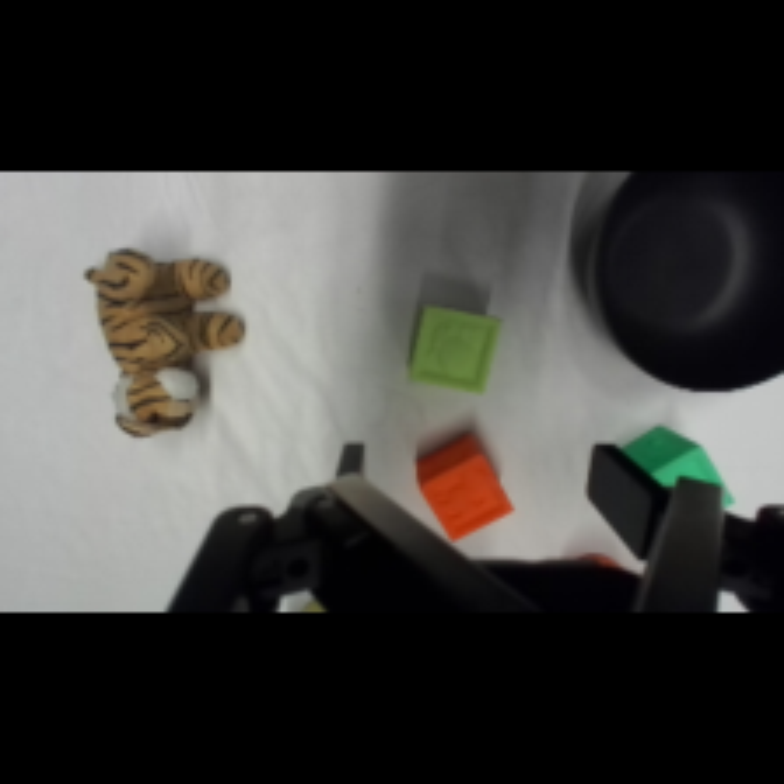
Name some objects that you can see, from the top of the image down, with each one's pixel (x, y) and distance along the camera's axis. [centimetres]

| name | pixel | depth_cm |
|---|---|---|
| black bowl | [687, 267] | 33.7 |
| tiger plush toy | [148, 316] | 28.6 |
| teal green block | [456, 351] | 30.3 |
| teal green block | [666, 456] | 32.4 |
| orange block | [460, 484] | 32.4 |

